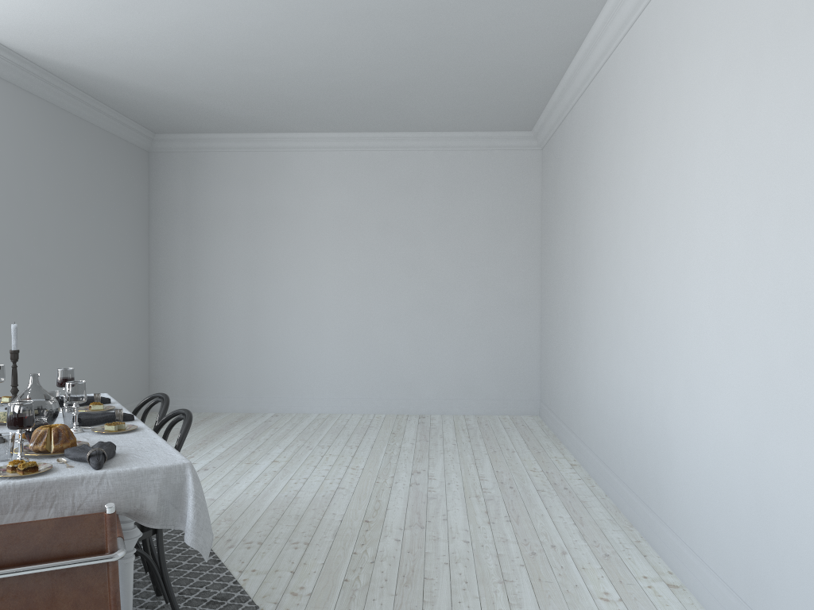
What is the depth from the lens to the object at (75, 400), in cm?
297.5
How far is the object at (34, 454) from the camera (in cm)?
260.8
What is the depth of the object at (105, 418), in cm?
321.5
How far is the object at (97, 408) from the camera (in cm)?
353.6
